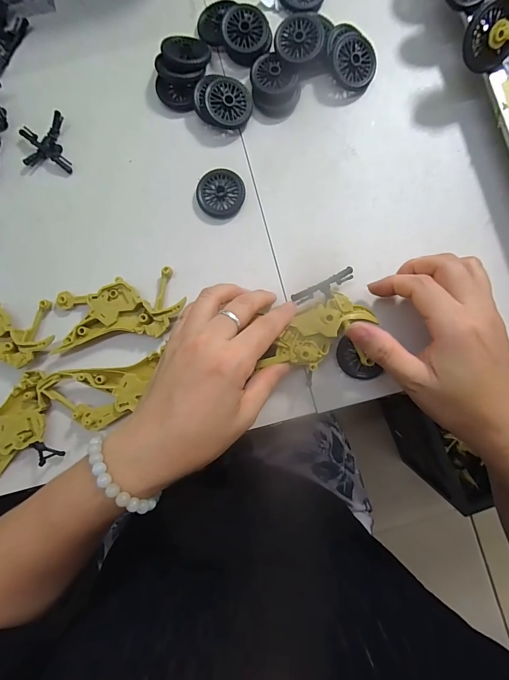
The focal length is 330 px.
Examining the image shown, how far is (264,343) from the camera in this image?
20.0 cm

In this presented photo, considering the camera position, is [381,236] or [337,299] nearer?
[337,299]

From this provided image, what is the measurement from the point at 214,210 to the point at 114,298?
0.10 m

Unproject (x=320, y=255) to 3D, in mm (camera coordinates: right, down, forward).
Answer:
(52, -67, 263)

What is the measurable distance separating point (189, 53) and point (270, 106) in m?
0.07

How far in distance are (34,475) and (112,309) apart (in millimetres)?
141

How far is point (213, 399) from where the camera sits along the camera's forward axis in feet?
0.60

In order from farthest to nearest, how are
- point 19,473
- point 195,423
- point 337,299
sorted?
point 19,473 → point 337,299 → point 195,423

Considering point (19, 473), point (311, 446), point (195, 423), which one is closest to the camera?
point (195, 423)

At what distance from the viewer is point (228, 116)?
257 mm

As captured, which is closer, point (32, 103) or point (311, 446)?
point (32, 103)

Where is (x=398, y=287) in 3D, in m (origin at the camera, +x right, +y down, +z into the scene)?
(0.097, -0.036, 0.223)

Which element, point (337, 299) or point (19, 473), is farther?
point (19, 473)

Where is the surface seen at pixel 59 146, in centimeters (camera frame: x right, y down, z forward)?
(-15.7, -15.6, 26.6)

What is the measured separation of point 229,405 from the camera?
18.8 centimetres

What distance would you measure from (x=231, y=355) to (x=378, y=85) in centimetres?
25.5

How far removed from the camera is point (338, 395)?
9.99 inches

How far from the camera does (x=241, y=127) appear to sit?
267 millimetres

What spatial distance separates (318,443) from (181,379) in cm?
25.6

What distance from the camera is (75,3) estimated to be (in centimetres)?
28.0

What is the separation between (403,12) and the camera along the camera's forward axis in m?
0.27

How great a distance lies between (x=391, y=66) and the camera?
26.8cm

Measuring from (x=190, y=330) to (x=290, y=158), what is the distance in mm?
167
